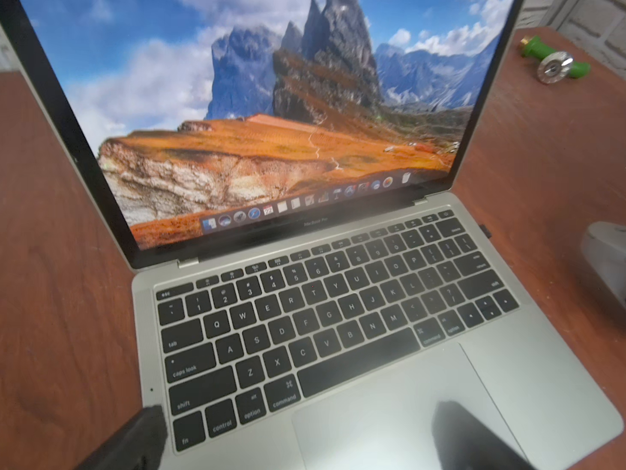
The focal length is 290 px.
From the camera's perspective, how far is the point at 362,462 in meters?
0.17

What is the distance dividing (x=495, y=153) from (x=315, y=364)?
0.33 meters

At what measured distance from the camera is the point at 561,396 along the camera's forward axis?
21.4 cm

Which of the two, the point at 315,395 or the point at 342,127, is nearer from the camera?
the point at 315,395

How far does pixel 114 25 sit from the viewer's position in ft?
0.45

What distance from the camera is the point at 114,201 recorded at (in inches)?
7.05

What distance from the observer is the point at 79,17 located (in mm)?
131

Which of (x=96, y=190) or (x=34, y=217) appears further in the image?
(x=34, y=217)

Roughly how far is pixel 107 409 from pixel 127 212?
118 mm

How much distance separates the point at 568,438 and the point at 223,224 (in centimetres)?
28.4

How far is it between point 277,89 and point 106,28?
88 millimetres

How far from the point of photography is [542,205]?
1.078 feet

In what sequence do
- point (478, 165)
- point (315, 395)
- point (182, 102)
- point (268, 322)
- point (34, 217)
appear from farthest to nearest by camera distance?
1. point (478, 165)
2. point (34, 217)
3. point (268, 322)
4. point (315, 395)
5. point (182, 102)

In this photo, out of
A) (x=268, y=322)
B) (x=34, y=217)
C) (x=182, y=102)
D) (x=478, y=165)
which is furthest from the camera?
(x=478, y=165)

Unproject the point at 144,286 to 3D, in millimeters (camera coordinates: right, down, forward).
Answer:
(-129, 37, 214)

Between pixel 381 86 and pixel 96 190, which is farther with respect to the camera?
pixel 381 86

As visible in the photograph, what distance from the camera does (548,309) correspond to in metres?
0.26

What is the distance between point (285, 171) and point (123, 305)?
0.500 ft

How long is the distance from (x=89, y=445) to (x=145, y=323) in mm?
71

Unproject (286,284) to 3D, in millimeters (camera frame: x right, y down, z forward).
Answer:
(-22, 38, 230)

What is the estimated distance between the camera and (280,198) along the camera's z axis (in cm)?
22.8

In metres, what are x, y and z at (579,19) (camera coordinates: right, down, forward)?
(0.512, -0.388, 0.599)

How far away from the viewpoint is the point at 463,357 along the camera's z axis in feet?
0.72
